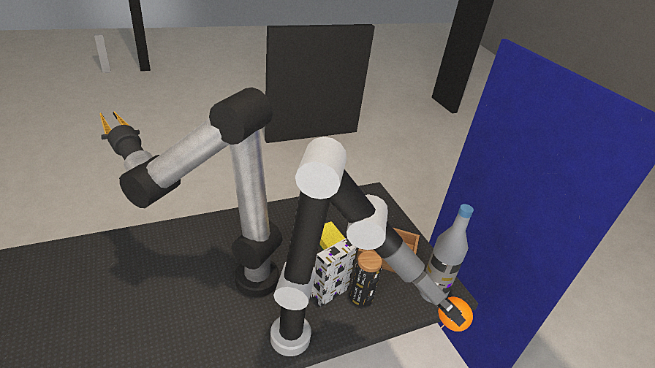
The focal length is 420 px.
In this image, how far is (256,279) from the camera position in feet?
3.44

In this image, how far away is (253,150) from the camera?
844mm

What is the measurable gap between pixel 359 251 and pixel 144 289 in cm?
56.6

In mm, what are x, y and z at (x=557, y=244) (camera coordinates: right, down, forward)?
(705, 187, 1281)

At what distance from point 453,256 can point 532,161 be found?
1.740ft

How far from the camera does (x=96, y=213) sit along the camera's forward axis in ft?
7.47

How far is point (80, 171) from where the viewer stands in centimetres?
254.4

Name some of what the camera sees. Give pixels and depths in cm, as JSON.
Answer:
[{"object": "box", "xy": [332, 271], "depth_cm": 99.9}, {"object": "bottle", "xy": [449, 252], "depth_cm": 99.4}, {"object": "jar", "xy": [365, 278], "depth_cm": 100.0}]

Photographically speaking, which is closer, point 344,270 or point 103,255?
point 344,270

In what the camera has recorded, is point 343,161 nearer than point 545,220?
Yes

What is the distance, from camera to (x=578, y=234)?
1.21 m

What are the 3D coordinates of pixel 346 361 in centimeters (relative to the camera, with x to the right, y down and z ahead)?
(7.8, 74.4, 174.7)

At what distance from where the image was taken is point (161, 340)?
37.02 inches

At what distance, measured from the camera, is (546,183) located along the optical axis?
1283 mm

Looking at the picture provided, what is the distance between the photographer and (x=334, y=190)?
0.65 meters

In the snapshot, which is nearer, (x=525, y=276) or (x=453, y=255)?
(x=453, y=255)

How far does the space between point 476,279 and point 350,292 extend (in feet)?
2.59

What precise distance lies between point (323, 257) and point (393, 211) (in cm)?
48.0
